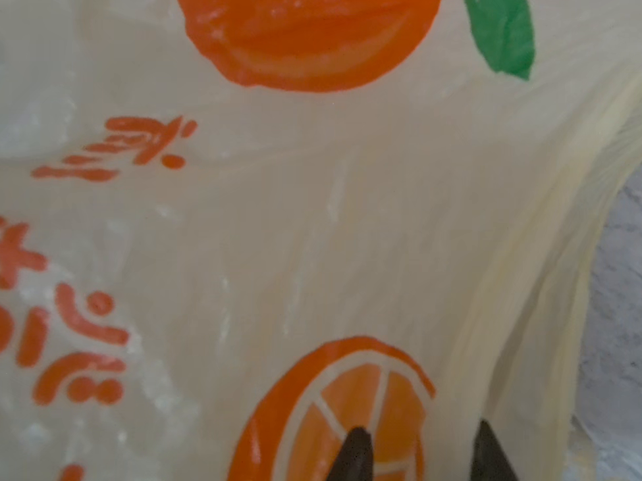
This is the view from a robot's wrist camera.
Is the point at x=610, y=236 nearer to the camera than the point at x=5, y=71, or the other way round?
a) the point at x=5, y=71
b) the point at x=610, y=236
b) the point at x=610, y=236
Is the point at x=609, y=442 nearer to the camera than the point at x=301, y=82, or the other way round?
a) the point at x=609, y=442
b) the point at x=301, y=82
a) the point at x=609, y=442
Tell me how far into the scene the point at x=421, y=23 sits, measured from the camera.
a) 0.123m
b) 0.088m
a) 0.123m
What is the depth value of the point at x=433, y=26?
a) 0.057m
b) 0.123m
b) 0.123m
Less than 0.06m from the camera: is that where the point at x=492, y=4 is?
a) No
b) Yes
a) No
